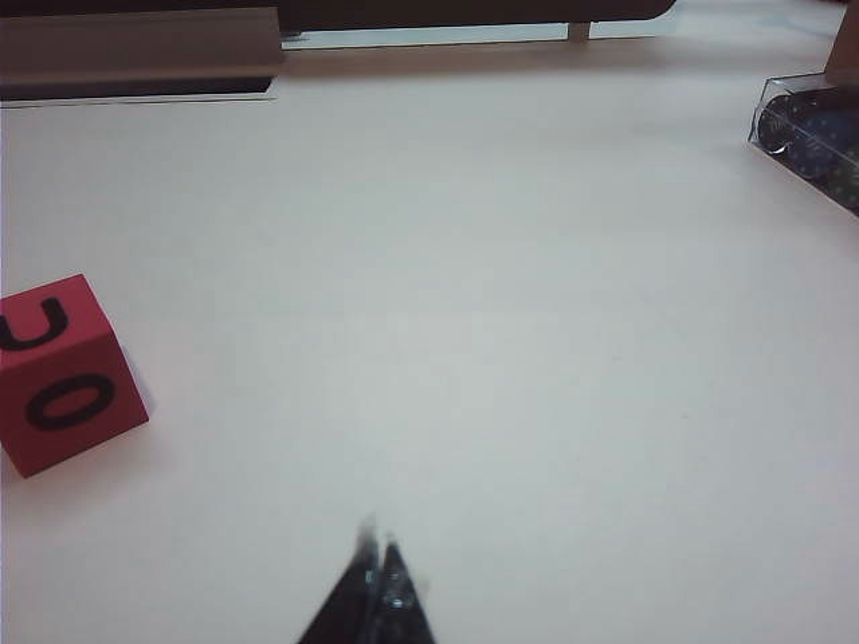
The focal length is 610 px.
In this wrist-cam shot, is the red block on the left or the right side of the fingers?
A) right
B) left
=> B)
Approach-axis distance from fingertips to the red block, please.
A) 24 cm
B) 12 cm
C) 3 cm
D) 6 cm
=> B)
